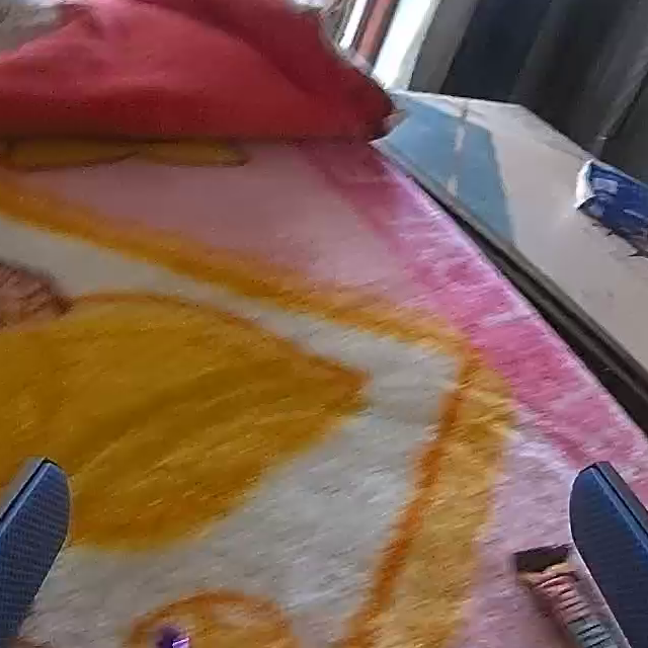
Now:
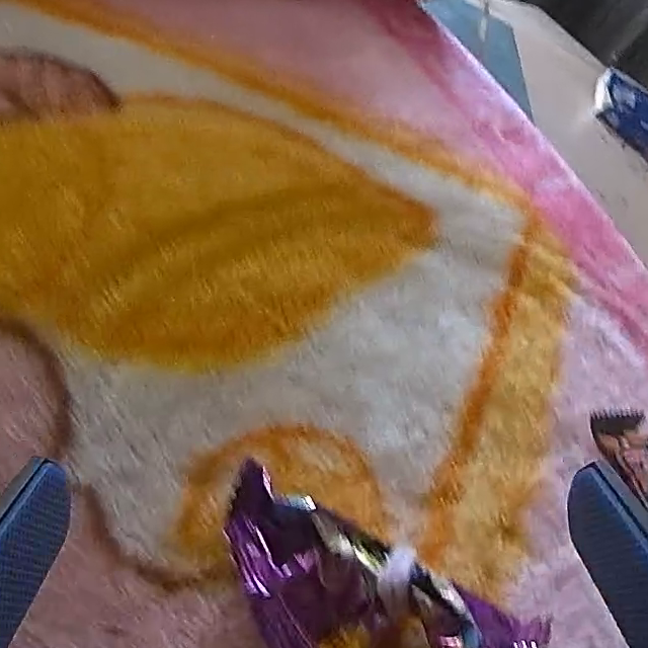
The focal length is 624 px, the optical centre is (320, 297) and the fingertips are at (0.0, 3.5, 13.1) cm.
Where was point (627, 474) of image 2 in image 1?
[546, 606]
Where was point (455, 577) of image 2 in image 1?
out of view
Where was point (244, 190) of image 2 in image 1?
[179, 380]
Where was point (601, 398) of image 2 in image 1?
[535, 530]
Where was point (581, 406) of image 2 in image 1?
[510, 542]
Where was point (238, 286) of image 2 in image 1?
[171, 471]
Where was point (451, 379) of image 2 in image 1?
[370, 536]
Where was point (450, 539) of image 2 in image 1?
out of view
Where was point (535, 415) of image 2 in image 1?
[457, 560]
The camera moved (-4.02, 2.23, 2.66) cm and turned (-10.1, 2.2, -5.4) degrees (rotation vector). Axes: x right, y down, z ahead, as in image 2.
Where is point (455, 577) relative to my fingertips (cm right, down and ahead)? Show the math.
In image 1: out of view, so can't triangulate
Depth ≈ 15.6 cm
Right of the camera ≈ 3.7 cm
Down from the camera ≈ 7.7 cm
Offset = (right, down, depth) - fingertips = (3.7, 7.7, 15.6) - (0.0, 3.5, 13.1) = (3.7, 4.2, 2.5) cm
Would the fingertips close on that exact spot? no
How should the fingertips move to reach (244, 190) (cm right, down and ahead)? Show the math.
In image 1: (179, 380)
Lens distortion: small
With the camera's turn undone = (179, 380) rotated by (10.1, -2.2, 5.4) degrees = (152, 255)
Disparity in x = 152 - 244 = -92 px
Pixels from centre = 152 - 320 = -168 px
Depth = (focal length * move right - pixels from centre * move ahead) / disparity = (624 * (-4.02) - (-168) * 2.66) / (-92) = (-2508.48 - (-446.88)) / (-92) = -2061.6 / (-92) = 22.4 cm
Right of the camera = (x - centre x) * depth / focal length = (244 - 320) * 22.4 / 624 = -2.7 cm
Down from the camera = (y - centre y) * depth / focal length = (190 - 297) * 22.4 / 624 = -3.8 cm
Offset = (right, down, depth) - fingertips = (-2.7, -3.8, 22.4) - (0.0, 3.5, 13.1) = (-2.7, -7.3, 9.3) cm
Would the fingertips close on that exact spot? no
